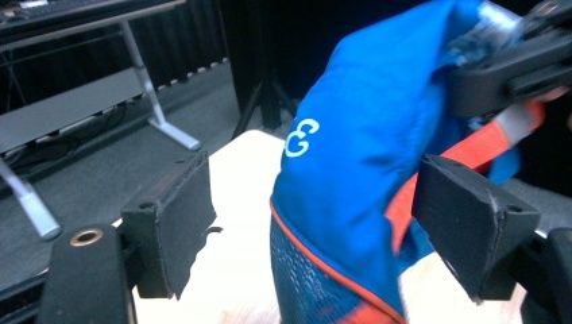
the spot at pixel <306, 262> depth (m): 0.065
the spot at pixel <140, 174> distance from viewpoint (m): 1.500
farther from lens, the spot at pixel <277, 92> or the spot at pixel <503, 259>: spot at pixel <277, 92>
the spot at pixel <283, 66> depth from viewpoint (m): 1.573
the spot at pixel <367, 19> range from camera (m): 1.196
